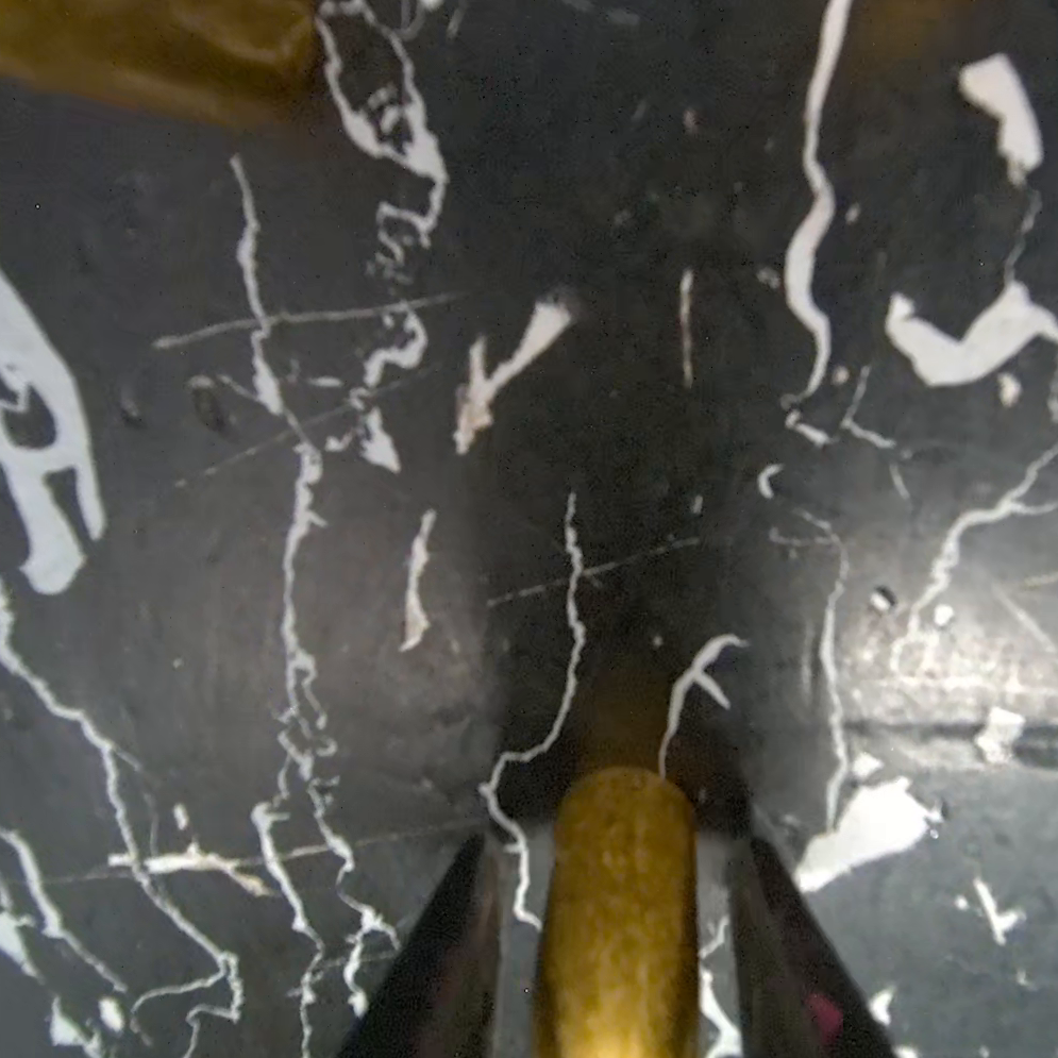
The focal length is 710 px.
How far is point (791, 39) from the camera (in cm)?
6.8
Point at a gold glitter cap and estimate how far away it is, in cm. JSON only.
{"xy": [620, 947], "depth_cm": 7.7}
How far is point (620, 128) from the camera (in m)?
0.07
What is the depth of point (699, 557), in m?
0.08
